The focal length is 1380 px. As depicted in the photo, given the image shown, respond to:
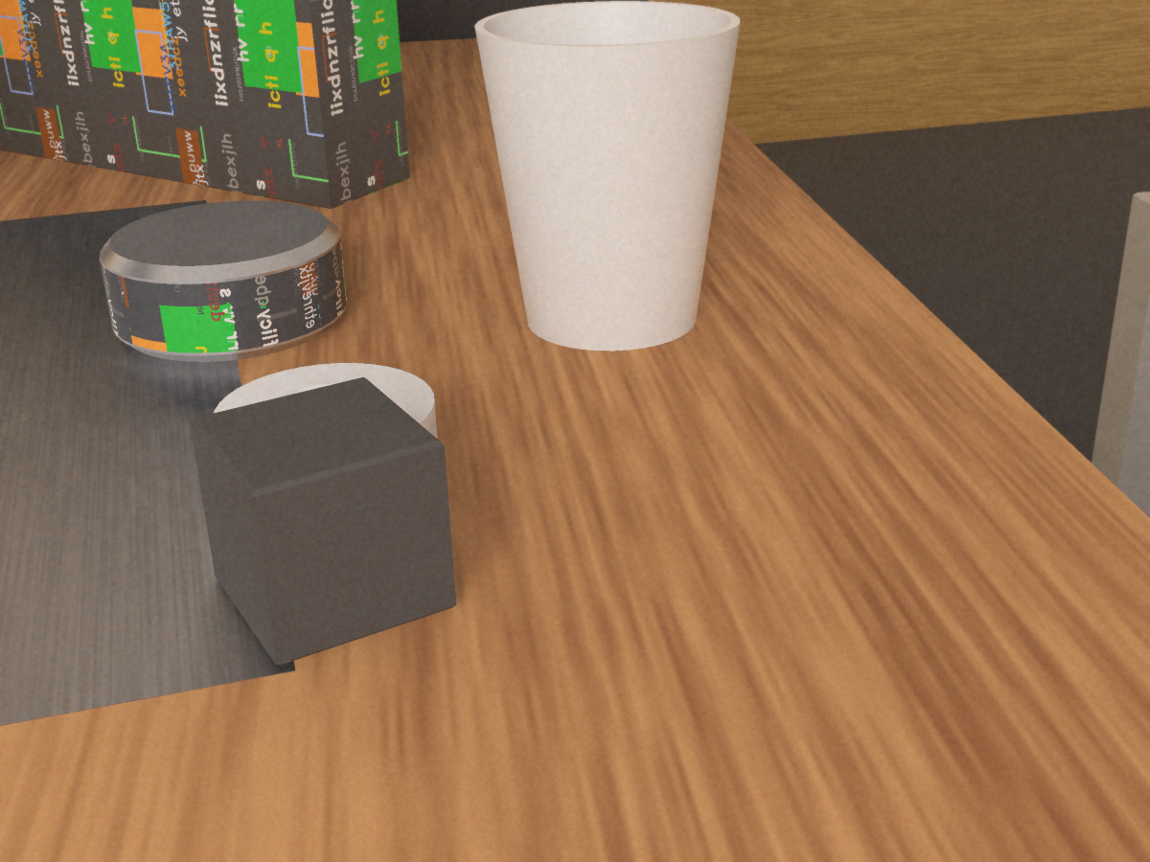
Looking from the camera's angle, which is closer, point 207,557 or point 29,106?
point 207,557

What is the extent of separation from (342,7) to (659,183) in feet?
0.793

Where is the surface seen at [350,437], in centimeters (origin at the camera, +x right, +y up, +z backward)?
(-5.2, -0.1, -31.8)

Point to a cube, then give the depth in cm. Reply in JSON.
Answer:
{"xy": [326, 515], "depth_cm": 30.6}

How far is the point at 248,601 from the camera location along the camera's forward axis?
323 mm

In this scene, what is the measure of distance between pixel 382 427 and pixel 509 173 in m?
0.169

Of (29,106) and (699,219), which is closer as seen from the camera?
(699,219)

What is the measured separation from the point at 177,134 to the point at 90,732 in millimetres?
447

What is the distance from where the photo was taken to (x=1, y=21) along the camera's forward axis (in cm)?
71.8

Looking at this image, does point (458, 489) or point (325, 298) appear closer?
point (458, 489)

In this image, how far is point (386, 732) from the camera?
29.3 centimetres

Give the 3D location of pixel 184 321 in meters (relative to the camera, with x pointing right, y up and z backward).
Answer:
(-0.133, 0.037, -0.469)

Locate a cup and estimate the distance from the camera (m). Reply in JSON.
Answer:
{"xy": [609, 161], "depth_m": 0.442}

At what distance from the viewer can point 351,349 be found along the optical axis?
0.488 meters

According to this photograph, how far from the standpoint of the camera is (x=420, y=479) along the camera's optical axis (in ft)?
1.036

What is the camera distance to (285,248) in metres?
0.479

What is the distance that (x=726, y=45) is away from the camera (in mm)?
444

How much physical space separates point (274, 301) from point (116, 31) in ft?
0.913

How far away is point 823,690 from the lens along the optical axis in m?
0.303
